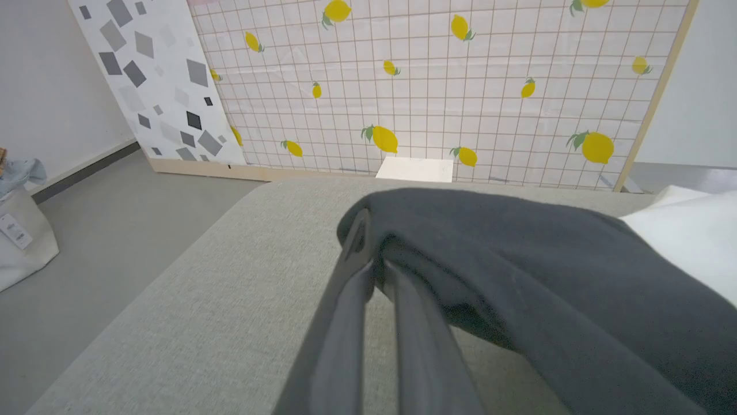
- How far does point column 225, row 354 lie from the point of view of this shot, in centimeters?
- Point column 225, row 354 sits about 21.6 centimeters away.
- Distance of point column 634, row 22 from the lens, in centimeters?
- Around 57.6 centimeters.
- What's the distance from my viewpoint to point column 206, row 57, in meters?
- Estimated at 0.890 meters.
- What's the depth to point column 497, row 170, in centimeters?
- Around 85.9 centimeters.
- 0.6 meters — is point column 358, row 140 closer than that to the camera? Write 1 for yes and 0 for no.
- 0
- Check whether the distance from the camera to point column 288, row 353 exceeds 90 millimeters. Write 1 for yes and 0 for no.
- 1
